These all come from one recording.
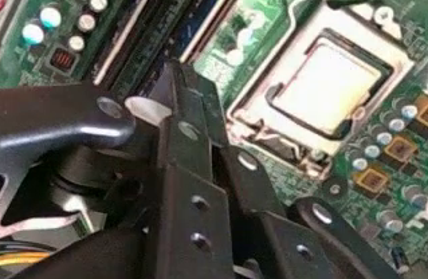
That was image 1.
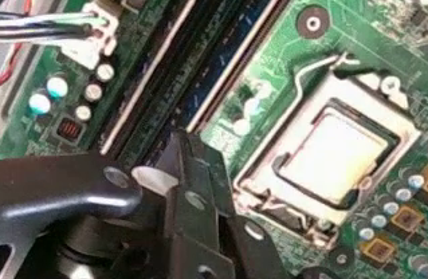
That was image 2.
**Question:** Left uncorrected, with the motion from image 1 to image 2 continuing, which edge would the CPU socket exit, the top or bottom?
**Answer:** Bottom.

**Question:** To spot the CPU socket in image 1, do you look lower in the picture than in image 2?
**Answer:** No.

